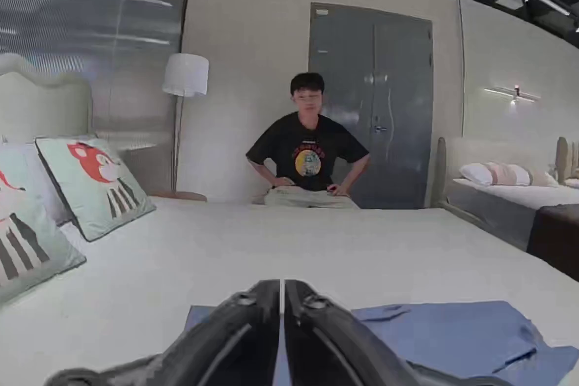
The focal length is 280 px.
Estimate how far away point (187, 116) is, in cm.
273.1
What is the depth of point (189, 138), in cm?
274.5
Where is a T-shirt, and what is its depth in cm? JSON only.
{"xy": [305, 154], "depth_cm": 165.2}
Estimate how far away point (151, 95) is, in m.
2.187
